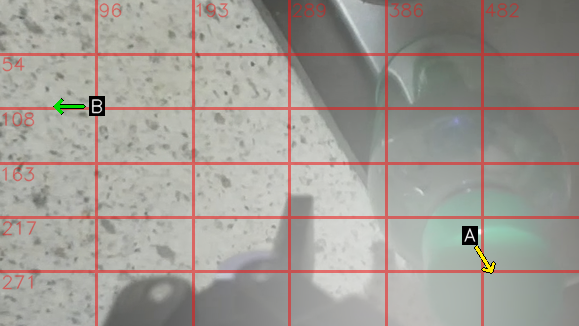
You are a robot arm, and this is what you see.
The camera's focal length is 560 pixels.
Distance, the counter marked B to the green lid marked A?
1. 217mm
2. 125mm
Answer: 1
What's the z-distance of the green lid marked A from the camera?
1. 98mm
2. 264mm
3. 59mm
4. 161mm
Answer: 4
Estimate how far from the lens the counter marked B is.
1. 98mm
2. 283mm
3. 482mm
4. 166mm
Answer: 2
